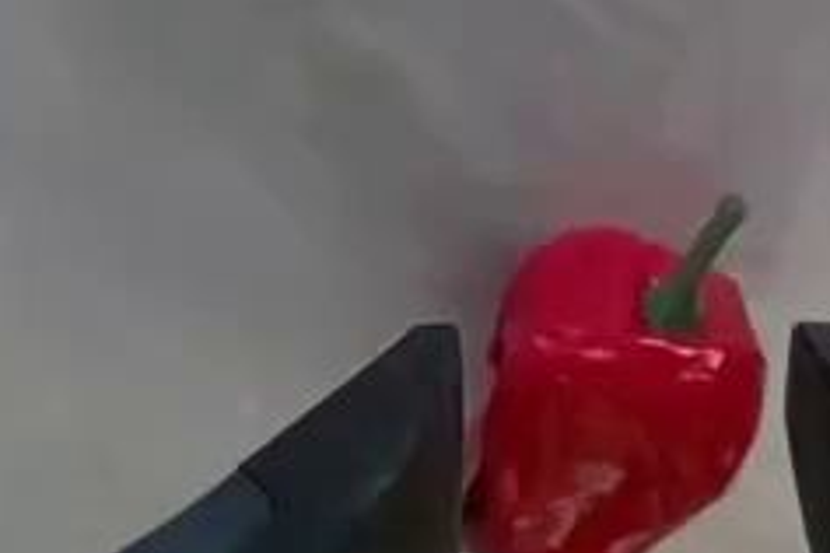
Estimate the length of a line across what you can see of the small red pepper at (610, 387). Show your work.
Real size ≈ 2.3 cm
Edges: (493, 370), (763, 411)
Size in the image = √((763 - 493)² + (411 - 370)²) = 273 px
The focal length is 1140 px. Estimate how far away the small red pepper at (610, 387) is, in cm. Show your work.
Depth = focal length · real size / size in the image = 1140 · 2.3 / 273 = 9.6 cm
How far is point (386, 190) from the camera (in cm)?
10.9
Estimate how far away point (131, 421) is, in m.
0.124
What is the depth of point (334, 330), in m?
0.117
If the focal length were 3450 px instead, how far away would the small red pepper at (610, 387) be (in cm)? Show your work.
Depth = focal length · real size / size in the image = 3450 · 2.3 / 273 = 29.1 cm
